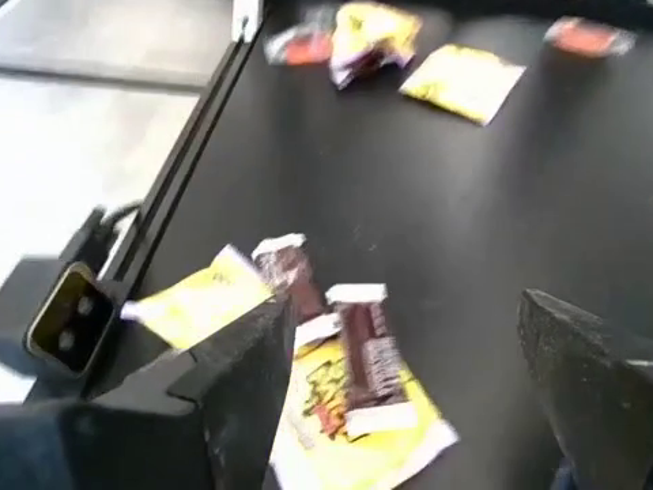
Operator: How far does the spot at (89, 360) lie from the point of view of this shot?
Robot: Estimated at 22.6 centimetres.
Operator: Quick one: depth of the candy near (342, 368)?
Robot: About 21.4 centimetres.
Operator: Checking: how far is the spot at (461, 26) from my camera right now?
Robot: Maybe 43.3 centimetres.
Operator: In this picture, how far from the camera is the spot at (3, 161)?
Robot: Estimated at 143.6 centimetres.
